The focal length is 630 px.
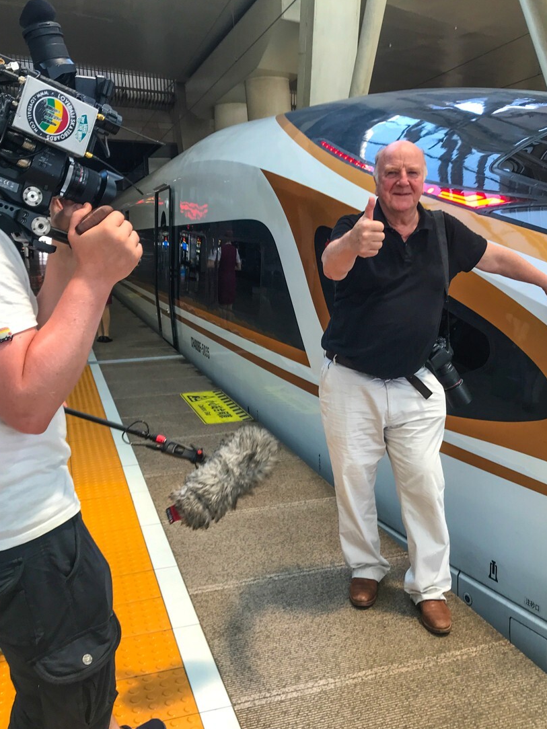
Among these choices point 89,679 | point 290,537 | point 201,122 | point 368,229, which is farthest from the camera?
point 201,122

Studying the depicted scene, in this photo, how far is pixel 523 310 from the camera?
2154mm

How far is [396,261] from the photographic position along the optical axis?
2.10 meters

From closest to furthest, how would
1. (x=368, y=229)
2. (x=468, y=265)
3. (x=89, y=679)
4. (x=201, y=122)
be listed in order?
(x=89, y=679) → (x=368, y=229) → (x=468, y=265) → (x=201, y=122)

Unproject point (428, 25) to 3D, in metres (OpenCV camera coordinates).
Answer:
(2.99, -6.54, 12.27)

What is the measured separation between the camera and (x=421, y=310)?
208 cm

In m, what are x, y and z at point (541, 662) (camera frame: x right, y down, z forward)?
(0.98, 1.09, 2.25)

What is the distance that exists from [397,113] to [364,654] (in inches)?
95.9

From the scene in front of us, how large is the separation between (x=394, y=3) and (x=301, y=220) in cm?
970

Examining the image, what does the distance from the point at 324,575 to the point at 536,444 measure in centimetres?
104

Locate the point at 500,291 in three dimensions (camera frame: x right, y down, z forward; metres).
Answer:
(0.81, -0.26, 2.24)

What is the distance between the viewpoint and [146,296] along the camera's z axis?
10077 millimetres

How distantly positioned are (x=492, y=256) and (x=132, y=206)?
975 cm

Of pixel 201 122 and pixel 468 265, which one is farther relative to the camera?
pixel 201 122

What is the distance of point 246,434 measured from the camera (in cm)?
220

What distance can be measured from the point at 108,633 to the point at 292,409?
2.74m

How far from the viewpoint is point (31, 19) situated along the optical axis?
1.29 meters

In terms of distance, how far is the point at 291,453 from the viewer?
3.99 m

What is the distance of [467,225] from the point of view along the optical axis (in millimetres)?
2437

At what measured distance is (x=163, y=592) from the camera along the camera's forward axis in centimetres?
253

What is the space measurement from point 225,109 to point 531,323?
46.5ft

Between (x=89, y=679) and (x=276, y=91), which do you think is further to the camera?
(x=276, y=91)
